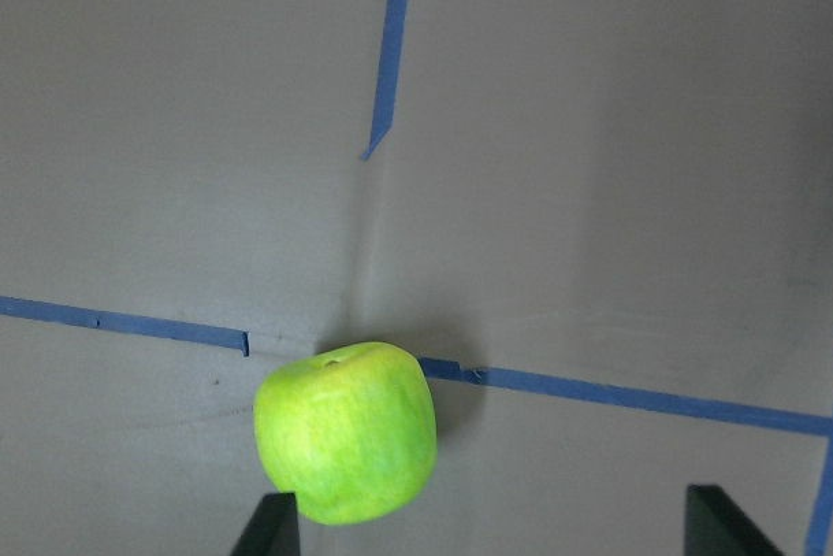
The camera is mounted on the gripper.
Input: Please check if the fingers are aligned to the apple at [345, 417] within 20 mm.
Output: No.
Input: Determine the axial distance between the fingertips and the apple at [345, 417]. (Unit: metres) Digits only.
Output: 0.10
